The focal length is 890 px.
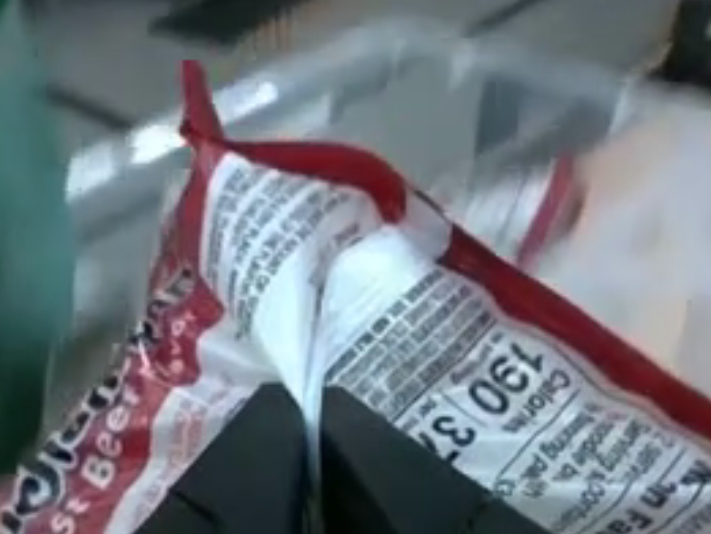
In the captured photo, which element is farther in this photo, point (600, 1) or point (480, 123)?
point (600, 1)

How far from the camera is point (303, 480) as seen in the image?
83mm

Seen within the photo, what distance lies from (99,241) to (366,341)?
0.949 ft

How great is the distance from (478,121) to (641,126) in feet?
0.290

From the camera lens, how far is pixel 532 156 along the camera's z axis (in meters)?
0.456

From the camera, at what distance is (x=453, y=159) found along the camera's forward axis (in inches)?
19.26

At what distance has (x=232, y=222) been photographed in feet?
0.393

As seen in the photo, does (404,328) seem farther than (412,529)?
Yes

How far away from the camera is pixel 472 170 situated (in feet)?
1.590

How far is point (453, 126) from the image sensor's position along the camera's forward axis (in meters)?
0.480

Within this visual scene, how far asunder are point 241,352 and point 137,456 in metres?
0.019

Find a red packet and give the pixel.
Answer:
(434,390)

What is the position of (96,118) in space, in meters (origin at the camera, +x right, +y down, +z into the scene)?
(-0.752, -0.431, 2.478)

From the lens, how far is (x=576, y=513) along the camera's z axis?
4.32 inches

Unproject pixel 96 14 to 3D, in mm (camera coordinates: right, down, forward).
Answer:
(-947, -922, 3118)

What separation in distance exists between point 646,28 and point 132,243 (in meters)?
2.763

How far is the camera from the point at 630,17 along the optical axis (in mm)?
2957

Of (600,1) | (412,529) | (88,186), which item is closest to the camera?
(412,529)
